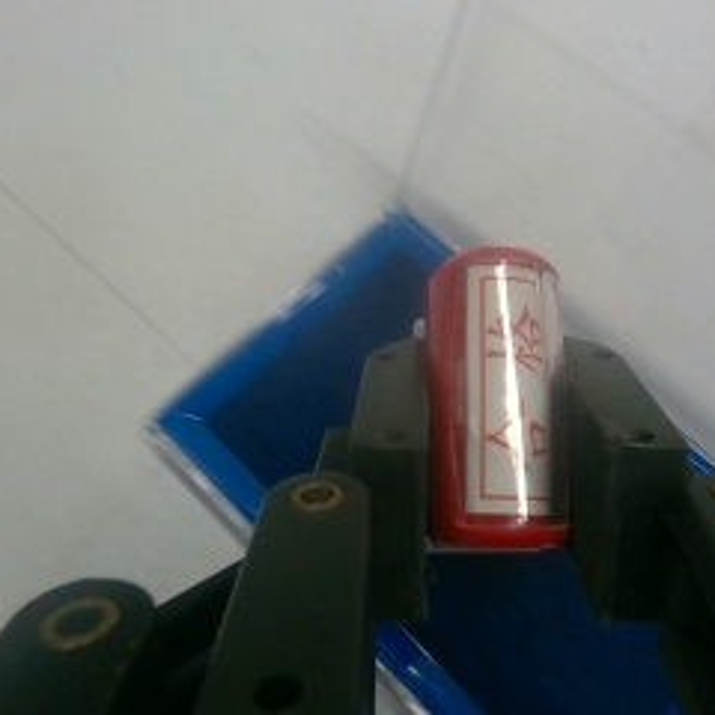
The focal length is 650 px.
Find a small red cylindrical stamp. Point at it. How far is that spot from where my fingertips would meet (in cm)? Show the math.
Where the fingertips would meet: pixel (482, 394), depth ≈ 11.2 cm
Small red cylindrical stamp: pixel (496, 332), depth ≈ 9.5 cm
Ahead = object depth - fingertip depth = 9.5 - 11.2 = -1.7 cm
Right of the fingertips ≈ 0.1 cm
Down from the fingertips ≈ -1.0 cm
Total distance = sqrt(ahead^2 + right^2 + down^2) = sqrt((-1.7)^2 + 0.1^2 + (-1.0)^2) = 2.0 cm
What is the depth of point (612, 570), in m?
0.077
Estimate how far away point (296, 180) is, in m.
0.196
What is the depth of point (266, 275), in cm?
18.4
